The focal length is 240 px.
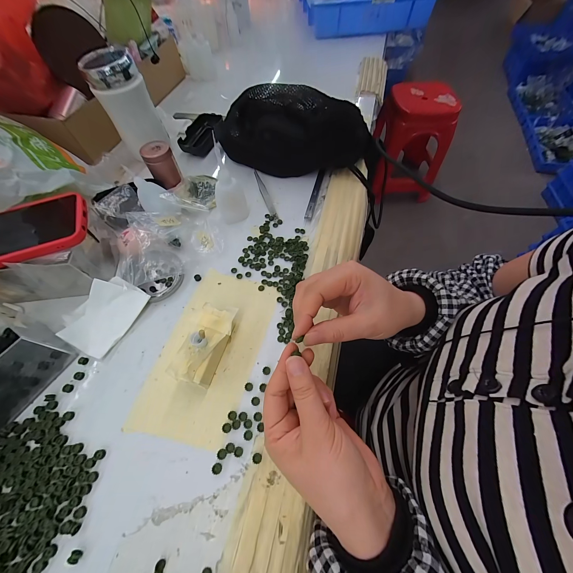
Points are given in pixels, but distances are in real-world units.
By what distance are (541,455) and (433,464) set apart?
2.50 inches

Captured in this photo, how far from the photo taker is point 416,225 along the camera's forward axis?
1462mm

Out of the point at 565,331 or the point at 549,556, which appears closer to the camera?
the point at 549,556

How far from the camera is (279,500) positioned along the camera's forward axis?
218 millimetres

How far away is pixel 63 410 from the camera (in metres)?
0.255

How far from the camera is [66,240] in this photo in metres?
0.265

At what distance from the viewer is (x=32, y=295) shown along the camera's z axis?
0.310 meters

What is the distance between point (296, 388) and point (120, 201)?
37.2 cm

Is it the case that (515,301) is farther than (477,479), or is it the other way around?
(515,301)

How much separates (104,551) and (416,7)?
4.047 feet

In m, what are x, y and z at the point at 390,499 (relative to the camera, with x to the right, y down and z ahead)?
(0.073, 0.151, 0.171)

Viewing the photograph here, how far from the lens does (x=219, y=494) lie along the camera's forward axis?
0.728ft

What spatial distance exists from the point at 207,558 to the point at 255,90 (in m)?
0.569

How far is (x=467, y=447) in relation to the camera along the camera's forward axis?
15.8cm

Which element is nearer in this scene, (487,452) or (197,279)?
(487,452)

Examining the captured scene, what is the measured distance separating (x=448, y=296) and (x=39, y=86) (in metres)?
0.650

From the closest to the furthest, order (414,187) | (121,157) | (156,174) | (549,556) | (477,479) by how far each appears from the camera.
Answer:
(549,556), (477,479), (156,174), (121,157), (414,187)

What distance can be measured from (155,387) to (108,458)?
7.1cm

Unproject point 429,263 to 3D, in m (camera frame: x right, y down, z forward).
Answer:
(0.857, -0.139, 1.449)

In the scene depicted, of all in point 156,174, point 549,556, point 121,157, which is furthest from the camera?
point 121,157

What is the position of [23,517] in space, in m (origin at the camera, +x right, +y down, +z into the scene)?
(-0.231, 0.203, 0.212)

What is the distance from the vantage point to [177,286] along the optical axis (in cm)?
32.6

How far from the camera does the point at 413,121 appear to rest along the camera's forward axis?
1.140m
